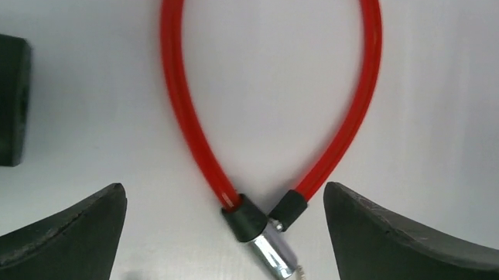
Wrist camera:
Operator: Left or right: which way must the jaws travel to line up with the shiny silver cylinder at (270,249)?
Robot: right
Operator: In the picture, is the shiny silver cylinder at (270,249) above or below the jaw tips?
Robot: below
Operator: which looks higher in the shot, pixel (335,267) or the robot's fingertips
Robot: the robot's fingertips
